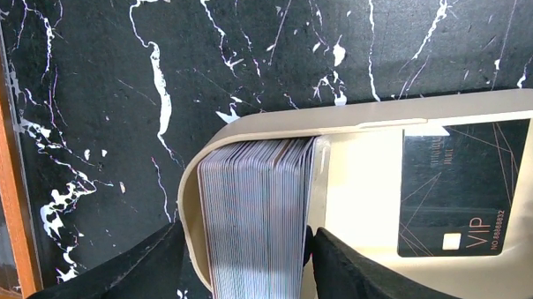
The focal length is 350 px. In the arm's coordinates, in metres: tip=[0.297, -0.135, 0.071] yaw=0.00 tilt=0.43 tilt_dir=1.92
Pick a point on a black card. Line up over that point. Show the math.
Black card: at (460, 176)
Going straight down, the gripper lands at: (246, 232)
Gap right in the image ≈ 0.102 m
Gap up in the image ≈ 0.010 m
Image right, in the arm's axes = (cos(yaw), sin(yaw)) = (cos(0.00), sin(0.00)) = (1.000, 0.000)
Image up, in the arm's axes = (-sin(yaw), cos(yaw)) = (0.000, 1.000)
Move = gap right · image right + gap up · image up = 0.102 · (1.000, 0.000) + 0.010 · (0.000, 1.000) = (0.102, 0.010) m
New position = tip + move = (0.297, -0.135) + (0.102, 0.010) = (0.399, -0.125) m
Distance to move = √(0.102² + 0.010²) = 0.102 m
Lined up to begin with (within 0.02 m)? 0.102 ≥ 0.02, so no
